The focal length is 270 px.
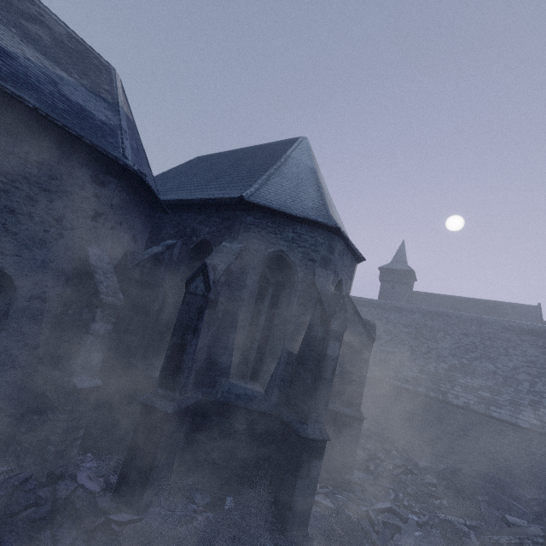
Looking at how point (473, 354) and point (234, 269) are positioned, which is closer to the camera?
point (234, 269)

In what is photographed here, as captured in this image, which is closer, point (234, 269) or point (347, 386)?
point (234, 269)

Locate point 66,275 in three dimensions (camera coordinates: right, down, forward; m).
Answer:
(-4.84, 0.05, 6.39)

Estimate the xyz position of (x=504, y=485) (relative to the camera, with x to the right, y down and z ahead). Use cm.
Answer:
(954, 874, 1125)

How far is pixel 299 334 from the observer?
23.9 feet

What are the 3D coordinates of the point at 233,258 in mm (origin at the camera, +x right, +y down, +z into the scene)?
(-1004, -378, 6910)

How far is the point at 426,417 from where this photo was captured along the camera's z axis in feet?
51.0

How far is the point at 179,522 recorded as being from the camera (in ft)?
17.8

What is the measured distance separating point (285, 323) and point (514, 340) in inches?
757

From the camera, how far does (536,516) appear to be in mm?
9711

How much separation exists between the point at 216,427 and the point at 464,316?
2184 cm

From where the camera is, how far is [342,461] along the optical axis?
28.2ft

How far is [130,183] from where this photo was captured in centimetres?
771

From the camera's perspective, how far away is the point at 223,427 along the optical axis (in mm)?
6520

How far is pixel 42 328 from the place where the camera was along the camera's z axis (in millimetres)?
6125

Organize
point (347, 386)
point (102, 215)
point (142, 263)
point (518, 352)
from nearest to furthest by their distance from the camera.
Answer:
1. point (102, 215)
2. point (142, 263)
3. point (347, 386)
4. point (518, 352)

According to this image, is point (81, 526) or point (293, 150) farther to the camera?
point (293, 150)

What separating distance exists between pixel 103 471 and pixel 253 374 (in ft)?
12.9

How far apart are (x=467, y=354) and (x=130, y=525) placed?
65.3 feet

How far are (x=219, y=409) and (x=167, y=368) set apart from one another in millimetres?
1817

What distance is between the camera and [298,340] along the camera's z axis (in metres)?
7.25

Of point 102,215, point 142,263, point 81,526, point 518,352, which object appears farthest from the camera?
point 518,352

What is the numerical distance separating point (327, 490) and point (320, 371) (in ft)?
14.4
